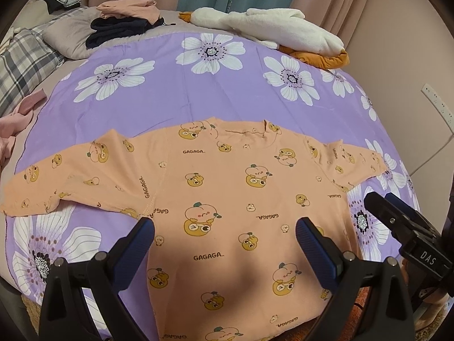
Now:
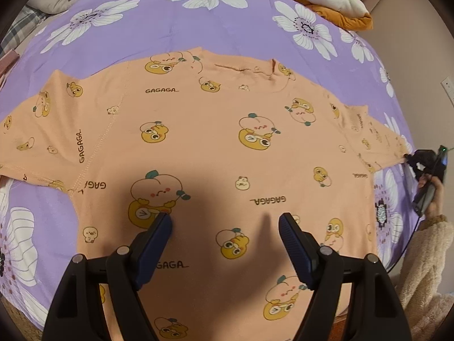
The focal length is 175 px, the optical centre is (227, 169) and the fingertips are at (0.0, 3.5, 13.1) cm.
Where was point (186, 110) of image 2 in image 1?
[212, 165]
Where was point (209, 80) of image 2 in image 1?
[223, 143]
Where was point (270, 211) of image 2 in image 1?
[269, 223]
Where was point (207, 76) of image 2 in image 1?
[221, 140]
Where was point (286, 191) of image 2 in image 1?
[278, 211]
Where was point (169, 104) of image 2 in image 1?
[200, 161]
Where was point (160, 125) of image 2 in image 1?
[198, 175]
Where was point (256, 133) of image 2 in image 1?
[256, 177]
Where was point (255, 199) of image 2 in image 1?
[259, 216]
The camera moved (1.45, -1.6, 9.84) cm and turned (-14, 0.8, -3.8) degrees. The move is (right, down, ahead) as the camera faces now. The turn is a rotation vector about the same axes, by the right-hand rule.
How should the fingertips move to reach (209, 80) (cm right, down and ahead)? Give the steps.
Match in image 1: (223, 143)
Lens distortion: too large to triangulate
Depth by eye: about 17.2 cm
Right of the camera: about -2.0 cm
Down from the camera: about -9.7 cm
Offset = (right, down, depth) - fingertips = (-2.0, -9.7, 17.2) - (0.0, 3.5, 13.1) = (-2.0, -13.2, 4.1) cm
Would closing now pinch that exact spot? no
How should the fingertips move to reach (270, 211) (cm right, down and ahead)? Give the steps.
Match in image 1: (269, 223)
Lens distortion: small
Corrected for the turn = (269, 223) rotated by (14, -0.8, 3.8) degrees = (262, 181)
Disparity in y = 181 - 211 = -30 px
Pixels from centre = 181 - 169 = 12 px
Depth = (focal length * move down - pixels from centre * move ahead) / disparity = (175 * (-1.6) - 12 * 9.84) / (-30) = (-280 - 118.08) / (-30) = -398.08 / (-30) = 13.3 cm
Right of the camera: about 3.4 cm
Down from the camera: about 3.3 cm
Offset = (right, down, depth) - fingertips = (3.4, 3.3, 13.3) - (0.0, 3.5, 13.1) = (3.4, -0.2, 0.2) cm
Would closing now pinch that exact spot? maybe
